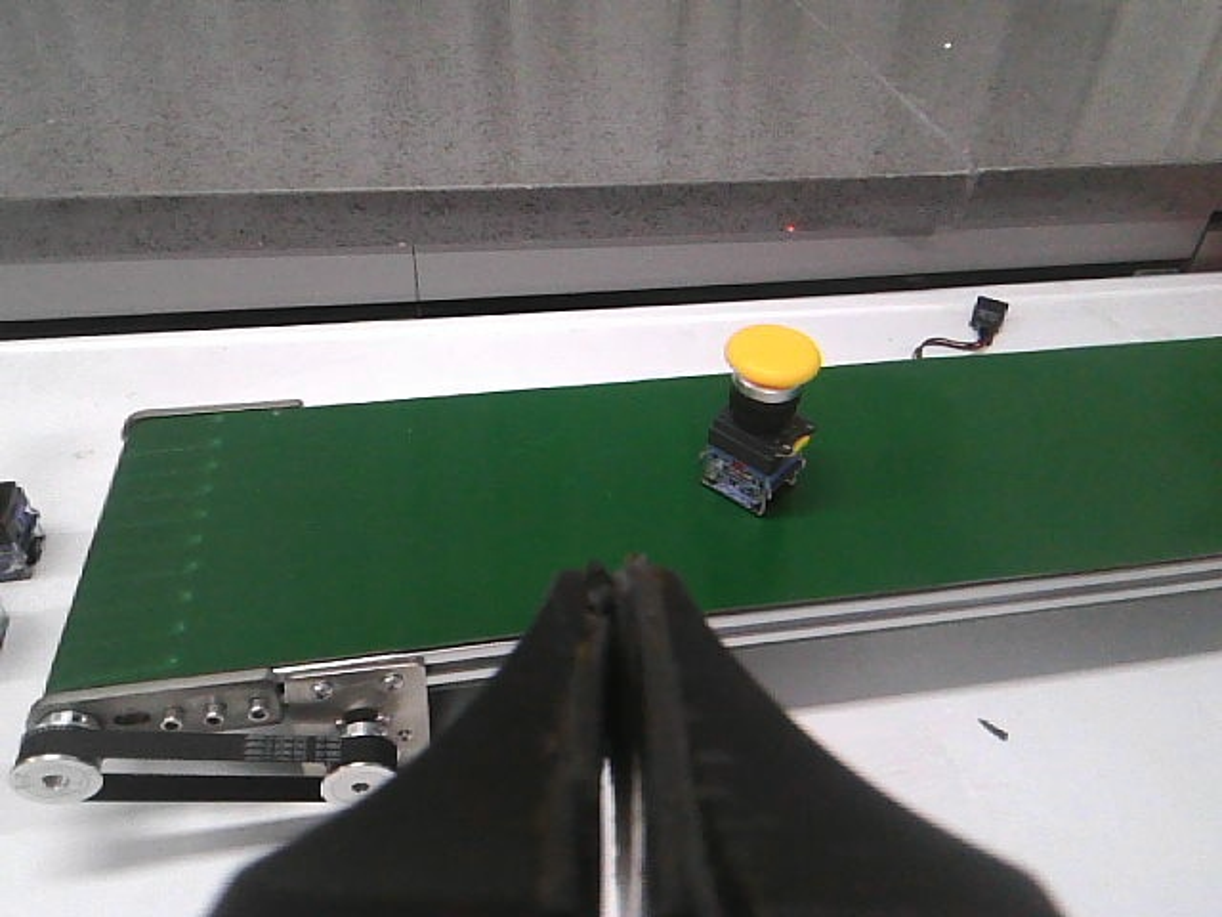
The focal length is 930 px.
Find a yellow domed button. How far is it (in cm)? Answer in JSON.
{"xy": [770, 354], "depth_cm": 36.5}
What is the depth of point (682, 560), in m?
0.382
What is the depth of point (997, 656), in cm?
44.3
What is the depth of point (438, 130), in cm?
63.5
